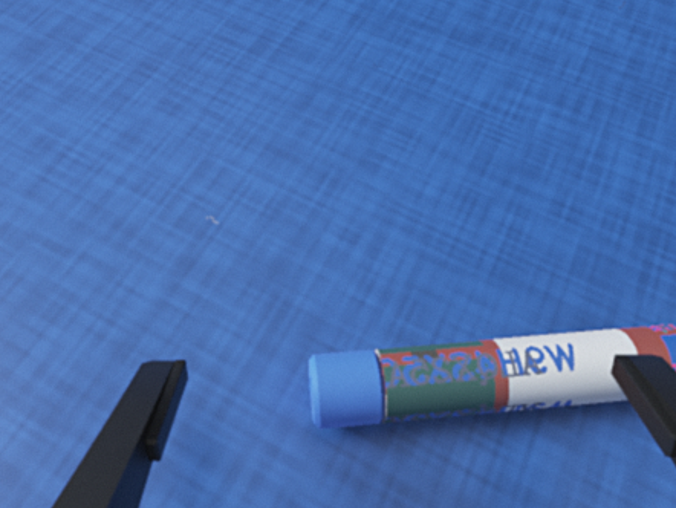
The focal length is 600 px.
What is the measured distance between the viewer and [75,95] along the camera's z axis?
0.17 m

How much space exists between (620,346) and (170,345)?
0.312 feet

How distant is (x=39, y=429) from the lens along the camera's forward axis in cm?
12.4

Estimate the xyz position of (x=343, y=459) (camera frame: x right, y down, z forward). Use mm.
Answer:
(1, 42, 125)

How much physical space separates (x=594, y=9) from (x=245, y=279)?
14.6 cm

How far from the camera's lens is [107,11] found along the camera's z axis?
18.2 centimetres

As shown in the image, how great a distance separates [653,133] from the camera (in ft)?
0.56

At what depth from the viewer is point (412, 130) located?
0.17m

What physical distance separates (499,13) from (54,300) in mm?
157

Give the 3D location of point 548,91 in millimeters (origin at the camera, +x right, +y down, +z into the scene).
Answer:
(62, -48, 177)

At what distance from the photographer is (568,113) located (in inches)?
6.80

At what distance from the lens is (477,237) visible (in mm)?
151

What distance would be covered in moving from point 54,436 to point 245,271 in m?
0.05

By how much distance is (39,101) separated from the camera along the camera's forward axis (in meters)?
0.16
